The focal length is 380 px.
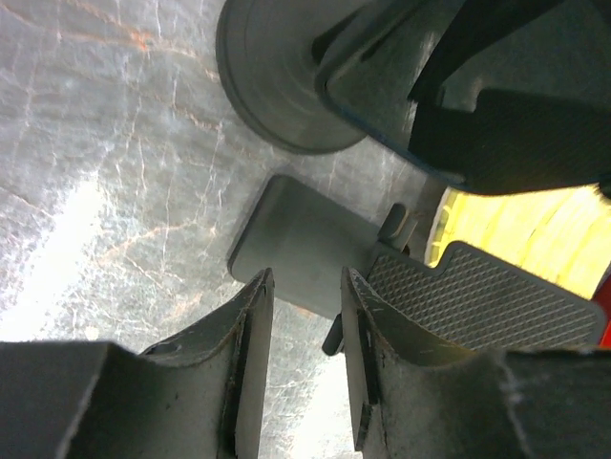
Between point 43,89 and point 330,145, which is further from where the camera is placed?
point 330,145

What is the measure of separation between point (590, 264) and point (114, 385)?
1.298 ft

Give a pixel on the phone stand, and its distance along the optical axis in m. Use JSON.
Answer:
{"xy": [272, 86], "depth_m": 0.203}

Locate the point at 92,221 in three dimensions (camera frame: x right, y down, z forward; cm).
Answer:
(-11.4, -0.5, 19.4)

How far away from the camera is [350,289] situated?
0.119m

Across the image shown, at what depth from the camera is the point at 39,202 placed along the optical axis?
184mm

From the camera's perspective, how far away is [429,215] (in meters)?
0.278

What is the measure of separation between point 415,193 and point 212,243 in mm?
147

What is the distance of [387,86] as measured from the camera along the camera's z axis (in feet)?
0.320

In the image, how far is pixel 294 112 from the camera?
0.210 metres

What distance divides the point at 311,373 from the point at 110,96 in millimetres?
209

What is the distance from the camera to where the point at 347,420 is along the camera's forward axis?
0.917 ft

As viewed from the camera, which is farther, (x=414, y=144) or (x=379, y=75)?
(x=414, y=144)

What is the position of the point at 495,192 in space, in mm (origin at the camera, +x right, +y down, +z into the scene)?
(61, -12, 122)

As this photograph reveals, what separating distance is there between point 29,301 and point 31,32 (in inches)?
5.10

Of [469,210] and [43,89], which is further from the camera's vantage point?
[469,210]

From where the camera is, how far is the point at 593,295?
0.365 meters

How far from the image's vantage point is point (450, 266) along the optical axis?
0.161m
